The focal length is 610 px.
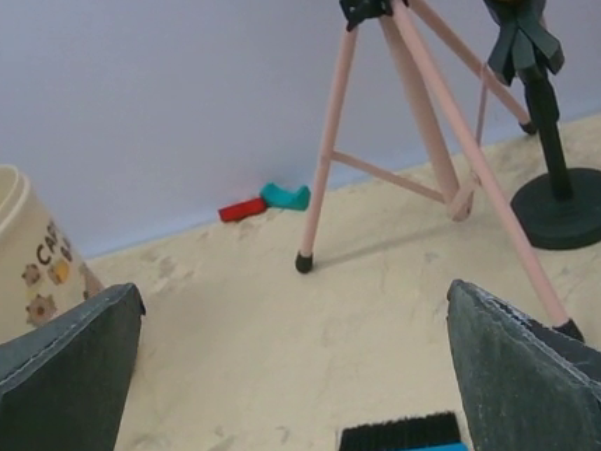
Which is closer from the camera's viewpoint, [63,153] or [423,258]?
[423,258]

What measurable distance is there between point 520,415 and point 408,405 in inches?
16.82

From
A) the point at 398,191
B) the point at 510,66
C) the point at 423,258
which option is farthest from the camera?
the point at 398,191

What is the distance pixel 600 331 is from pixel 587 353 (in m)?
0.427

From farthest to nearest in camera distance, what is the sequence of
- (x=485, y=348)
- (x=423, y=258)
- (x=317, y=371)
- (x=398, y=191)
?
(x=398, y=191), (x=423, y=258), (x=317, y=371), (x=485, y=348)

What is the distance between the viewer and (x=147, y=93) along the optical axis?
79.7cm

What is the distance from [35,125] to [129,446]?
1.595 ft

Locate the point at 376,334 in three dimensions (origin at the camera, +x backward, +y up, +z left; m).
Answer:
(-0.581, -0.103, -0.072)

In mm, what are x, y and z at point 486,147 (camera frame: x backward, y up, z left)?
(-736, 94, -225)

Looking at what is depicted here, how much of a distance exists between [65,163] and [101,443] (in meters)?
0.839

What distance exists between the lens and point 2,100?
0.837 m

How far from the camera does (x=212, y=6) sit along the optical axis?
712mm

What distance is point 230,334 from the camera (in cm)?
67.1

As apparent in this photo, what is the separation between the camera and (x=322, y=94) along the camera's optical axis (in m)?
0.761

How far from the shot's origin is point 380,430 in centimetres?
49.6

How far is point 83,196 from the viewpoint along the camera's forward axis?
0.923m

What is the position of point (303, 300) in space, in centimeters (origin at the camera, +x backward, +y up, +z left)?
(-66.1, -8.1, -0.3)

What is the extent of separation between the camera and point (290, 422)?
0.543 metres

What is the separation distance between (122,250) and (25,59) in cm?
30.3

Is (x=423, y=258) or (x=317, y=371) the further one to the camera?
(x=423, y=258)

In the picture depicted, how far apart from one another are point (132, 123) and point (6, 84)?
179 millimetres

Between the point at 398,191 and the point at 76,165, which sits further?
the point at 76,165

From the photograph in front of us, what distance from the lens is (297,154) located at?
0.819 m
